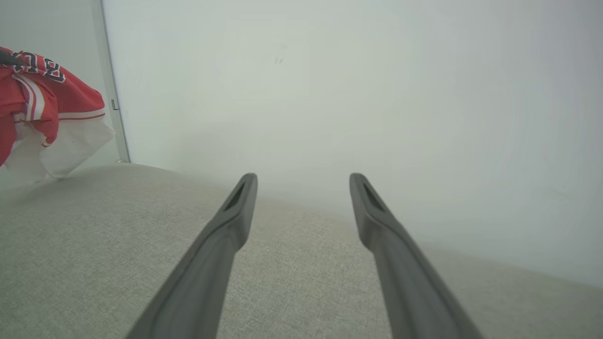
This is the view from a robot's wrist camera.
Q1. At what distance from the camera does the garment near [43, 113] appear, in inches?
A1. 12.6 in.

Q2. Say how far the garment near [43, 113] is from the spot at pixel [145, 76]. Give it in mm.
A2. 483 mm.

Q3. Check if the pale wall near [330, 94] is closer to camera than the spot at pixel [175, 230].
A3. Nope.

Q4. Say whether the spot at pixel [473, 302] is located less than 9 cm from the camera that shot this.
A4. Nope.

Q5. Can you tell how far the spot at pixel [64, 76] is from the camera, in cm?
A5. 36.3 cm.

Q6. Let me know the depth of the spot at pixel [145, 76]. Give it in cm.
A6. 73.5 cm.

